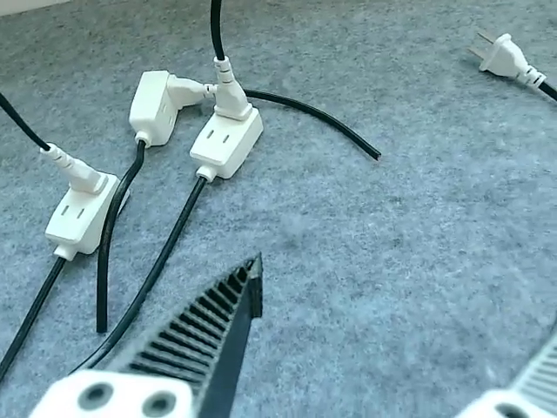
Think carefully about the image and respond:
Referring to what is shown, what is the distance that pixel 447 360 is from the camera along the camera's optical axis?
176 millimetres

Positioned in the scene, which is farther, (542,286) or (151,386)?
(542,286)

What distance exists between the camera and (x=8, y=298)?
0.230 metres

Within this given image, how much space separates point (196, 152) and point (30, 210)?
121 millimetres

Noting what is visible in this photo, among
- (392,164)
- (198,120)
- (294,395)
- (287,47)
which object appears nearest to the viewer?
(294,395)

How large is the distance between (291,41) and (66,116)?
0.184m

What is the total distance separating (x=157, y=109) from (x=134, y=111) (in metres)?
0.015

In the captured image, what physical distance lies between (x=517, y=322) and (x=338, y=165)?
0.124m

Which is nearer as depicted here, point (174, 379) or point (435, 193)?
point (174, 379)

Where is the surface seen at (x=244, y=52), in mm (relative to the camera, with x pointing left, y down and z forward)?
(27, -125, 313)

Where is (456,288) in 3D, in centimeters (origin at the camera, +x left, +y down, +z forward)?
(-8.7, 3.8, 19.3)

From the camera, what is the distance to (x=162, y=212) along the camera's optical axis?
24.5 cm

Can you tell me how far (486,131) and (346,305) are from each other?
0.139m

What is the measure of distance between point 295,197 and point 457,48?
6.46 inches

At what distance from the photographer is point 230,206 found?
0.785 feet

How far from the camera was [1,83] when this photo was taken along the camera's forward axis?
1.103 ft

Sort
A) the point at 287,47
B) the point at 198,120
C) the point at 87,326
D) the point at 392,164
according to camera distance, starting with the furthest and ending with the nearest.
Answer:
the point at 287,47, the point at 198,120, the point at 392,164, the point at 87,326

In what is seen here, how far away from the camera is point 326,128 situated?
25.9 cm

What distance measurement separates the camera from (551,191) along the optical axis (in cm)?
21.2

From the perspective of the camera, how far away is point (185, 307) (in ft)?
0.330

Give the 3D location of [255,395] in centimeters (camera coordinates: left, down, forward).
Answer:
(1.0, 8.6, 18.2)

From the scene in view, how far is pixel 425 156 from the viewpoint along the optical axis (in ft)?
0.776
